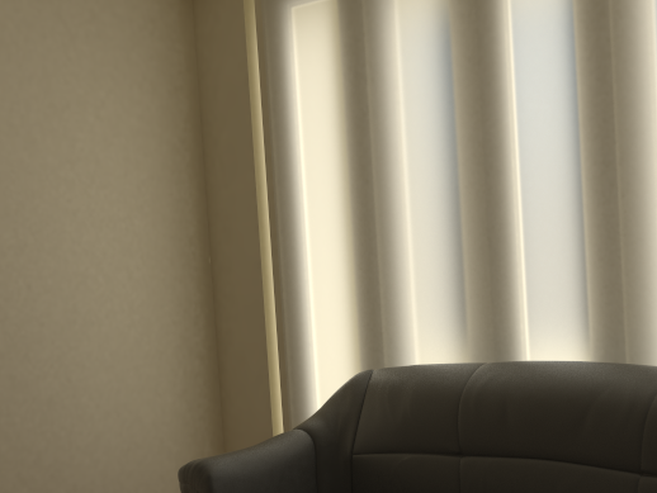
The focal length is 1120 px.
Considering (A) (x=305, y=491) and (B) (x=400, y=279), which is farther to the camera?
(B) (x=400, y=279)

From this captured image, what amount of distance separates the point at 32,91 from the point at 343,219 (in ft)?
4.54

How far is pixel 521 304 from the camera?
4124 mm

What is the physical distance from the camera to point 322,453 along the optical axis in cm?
419

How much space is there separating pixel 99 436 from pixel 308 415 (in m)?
0.91

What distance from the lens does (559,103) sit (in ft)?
13.1

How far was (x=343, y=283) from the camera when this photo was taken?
4.74 metres

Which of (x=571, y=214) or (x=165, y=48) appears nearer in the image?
(x=571, y=214)

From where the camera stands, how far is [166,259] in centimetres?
515

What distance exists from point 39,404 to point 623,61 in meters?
2.66

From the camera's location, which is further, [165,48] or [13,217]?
[165,48]

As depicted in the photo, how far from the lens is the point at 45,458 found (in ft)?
15.2

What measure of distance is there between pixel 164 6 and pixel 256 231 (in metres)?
1.11

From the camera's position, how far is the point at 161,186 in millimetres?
5153

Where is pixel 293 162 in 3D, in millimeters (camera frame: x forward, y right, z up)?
(4902, -150, 360)

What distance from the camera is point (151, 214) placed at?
16.7ft

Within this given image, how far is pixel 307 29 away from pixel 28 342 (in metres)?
1.75

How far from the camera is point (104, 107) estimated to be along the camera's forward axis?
495 centimetres

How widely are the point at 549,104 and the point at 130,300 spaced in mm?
2070

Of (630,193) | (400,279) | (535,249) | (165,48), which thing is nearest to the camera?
(630,193)

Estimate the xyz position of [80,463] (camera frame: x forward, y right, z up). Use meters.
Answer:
(4.76, -1.06, -0.92)

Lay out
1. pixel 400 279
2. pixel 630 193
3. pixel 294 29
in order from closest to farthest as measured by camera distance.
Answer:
pixel 630 193 < pixel 400 279 < pixel 294 29

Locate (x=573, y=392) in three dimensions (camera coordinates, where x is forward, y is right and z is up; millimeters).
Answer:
(3569, 785, -467)
